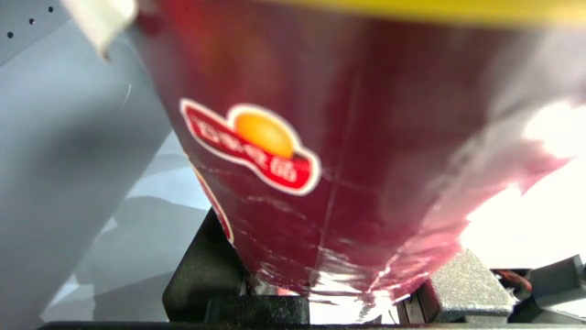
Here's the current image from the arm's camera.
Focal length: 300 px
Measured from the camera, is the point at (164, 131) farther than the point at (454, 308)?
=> Yes.
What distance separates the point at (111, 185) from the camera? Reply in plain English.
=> Estimated at 252mm.
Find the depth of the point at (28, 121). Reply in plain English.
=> 253mm or so.
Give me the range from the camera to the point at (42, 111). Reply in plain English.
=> I'd estimate 262mm.
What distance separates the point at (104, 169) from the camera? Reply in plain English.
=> Roughly 257mm from the viewpoint.
